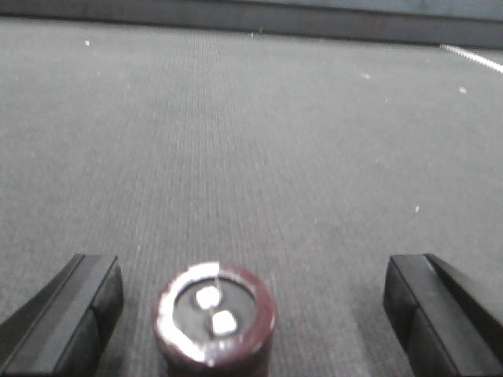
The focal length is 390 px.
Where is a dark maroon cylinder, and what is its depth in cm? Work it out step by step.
Location: (214, 317)
Edge pixels: (153, 319), (275, 319)
Size in the image = 275 − 153 = 122 px
Actual size ≈ 2.9 cm
Distance from the camera = focal length × actual size / size in the image = 390 × 2.9 / 122 = 9.3 cm
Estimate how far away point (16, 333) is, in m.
0.077
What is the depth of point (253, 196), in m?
0.210
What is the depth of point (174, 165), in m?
0.226
